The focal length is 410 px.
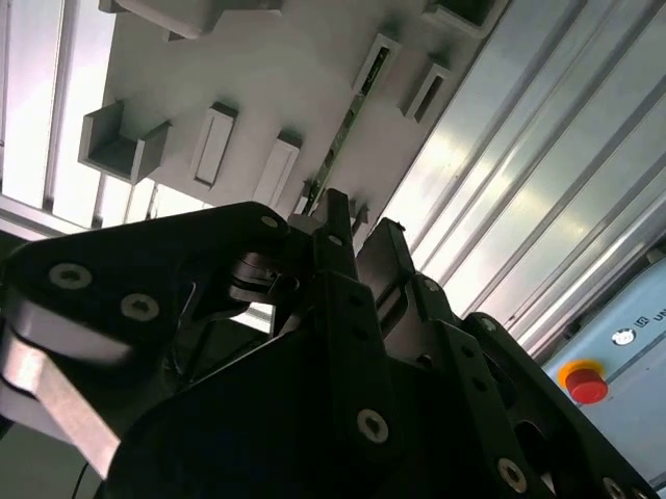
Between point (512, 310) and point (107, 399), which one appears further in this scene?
point (512, 310)

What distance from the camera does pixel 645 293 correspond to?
30.3 cm

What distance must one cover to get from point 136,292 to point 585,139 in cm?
30.4

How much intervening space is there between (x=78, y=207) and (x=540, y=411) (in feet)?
1.15

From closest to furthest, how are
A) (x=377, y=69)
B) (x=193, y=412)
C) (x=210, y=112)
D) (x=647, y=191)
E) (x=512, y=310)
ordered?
(x=193, y=412) < (x=377, y=69) < (x=210, y=112) < (x=647, y=191) < (x=512, y=310)

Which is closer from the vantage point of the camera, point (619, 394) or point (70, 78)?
point (70, 78)

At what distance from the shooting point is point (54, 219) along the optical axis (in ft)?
1.10

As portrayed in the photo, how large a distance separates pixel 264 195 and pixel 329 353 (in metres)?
0.23

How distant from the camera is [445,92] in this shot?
26.6 cm

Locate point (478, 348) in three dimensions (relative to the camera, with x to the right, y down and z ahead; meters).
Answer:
(0.035, 0.024, 0.098)

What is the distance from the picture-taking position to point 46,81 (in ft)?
0.91

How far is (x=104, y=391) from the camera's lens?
66 mm

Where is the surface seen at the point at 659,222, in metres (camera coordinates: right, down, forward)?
(0.248, -0.018, 0.308)

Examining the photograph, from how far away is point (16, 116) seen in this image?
0.29 meters

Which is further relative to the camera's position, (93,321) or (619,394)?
(619,394)

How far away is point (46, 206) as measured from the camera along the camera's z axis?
331 mm

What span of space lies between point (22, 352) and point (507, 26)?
11.11 inches

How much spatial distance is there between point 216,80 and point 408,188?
15.1 cm

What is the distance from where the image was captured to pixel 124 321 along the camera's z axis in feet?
0.22

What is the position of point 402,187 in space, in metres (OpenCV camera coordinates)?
(0.052, -0.043, 0.304)

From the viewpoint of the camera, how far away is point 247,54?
255 millimetres

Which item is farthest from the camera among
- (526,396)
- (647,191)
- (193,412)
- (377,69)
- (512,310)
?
(512,310)

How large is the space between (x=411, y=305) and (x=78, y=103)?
0.29 metres
